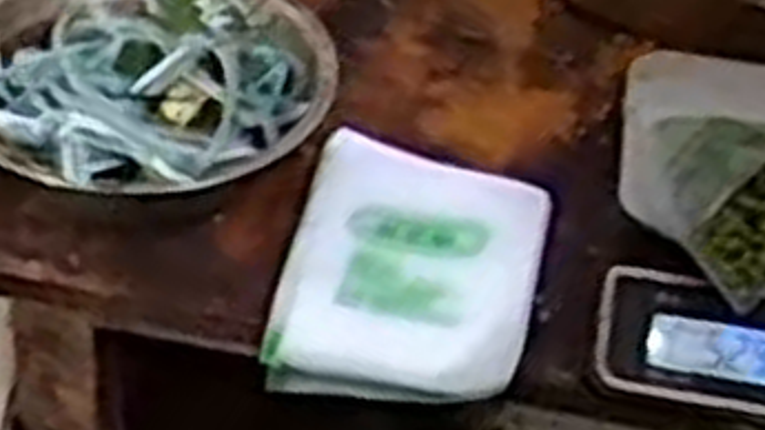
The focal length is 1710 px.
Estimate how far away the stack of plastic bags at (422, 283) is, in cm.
81.0
